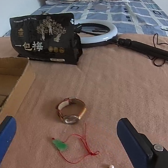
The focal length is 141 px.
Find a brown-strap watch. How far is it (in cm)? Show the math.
Pixel: (72, 110)
Edge pixels: (60, 119), (83, 101)
Size in pixels = √((83 − 60)² + (119 − 101)²) = 29 px
True size ≈ 6.2 cm
Depth = focal length × true size ÷ size in pixels = 141 × 6.2 ÷ 29 = 30.1 cm
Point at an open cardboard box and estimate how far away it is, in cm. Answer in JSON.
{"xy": [23, 80], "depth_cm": 32.6}
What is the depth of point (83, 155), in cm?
22.5
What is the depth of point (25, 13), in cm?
94.7
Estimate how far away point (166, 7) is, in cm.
111.3
